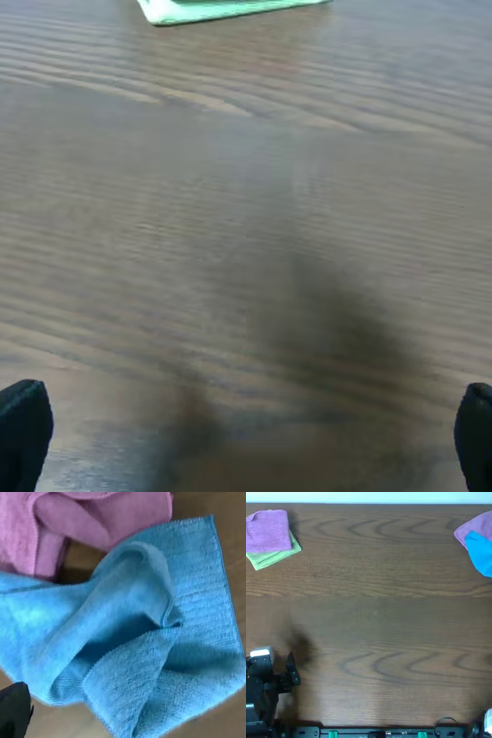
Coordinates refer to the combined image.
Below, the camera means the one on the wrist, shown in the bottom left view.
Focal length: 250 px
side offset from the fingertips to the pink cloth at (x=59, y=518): left 2.9 inches
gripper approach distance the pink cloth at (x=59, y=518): 5.7 inches
